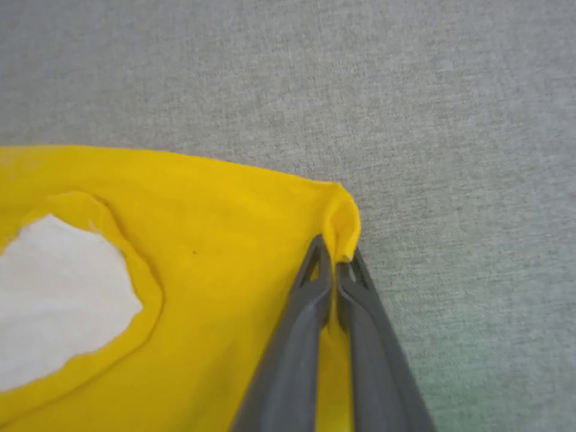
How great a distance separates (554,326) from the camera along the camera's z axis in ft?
0.278

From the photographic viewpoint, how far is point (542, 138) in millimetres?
95

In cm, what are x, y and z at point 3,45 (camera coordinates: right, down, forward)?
(-14.4, -8.6, 15.5)

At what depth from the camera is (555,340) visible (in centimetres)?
8.4

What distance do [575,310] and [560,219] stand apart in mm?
30

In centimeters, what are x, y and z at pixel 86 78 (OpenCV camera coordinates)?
(-8.9, -6.1, 13.8)

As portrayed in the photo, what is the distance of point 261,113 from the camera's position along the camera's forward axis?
116 mm

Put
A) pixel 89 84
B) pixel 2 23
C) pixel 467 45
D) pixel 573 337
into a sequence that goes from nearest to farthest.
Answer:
pixel 573 337 → pixel 467 45 → pixel 89 84 → pixel 2 23

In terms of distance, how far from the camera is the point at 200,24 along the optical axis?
0.131m

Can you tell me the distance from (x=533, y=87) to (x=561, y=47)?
23mm

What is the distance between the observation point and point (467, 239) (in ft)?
0.307

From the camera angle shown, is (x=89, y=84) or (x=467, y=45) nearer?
(x=467, y=45)

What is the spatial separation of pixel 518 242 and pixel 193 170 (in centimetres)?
11.9

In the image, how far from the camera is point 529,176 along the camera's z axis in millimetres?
94

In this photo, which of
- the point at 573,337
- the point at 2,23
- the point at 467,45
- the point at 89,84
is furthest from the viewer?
the point at 2,23

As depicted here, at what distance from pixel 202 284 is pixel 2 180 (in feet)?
0.322

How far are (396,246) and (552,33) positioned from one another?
106mm

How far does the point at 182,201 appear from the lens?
0.384ft

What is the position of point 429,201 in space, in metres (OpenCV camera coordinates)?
(0.049, -0.005, 0.098)

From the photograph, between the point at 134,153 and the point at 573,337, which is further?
the point at 134,153

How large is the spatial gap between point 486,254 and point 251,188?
0.085 meters

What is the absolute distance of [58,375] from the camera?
11.5 centimetres

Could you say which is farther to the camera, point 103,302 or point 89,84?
point 89,84
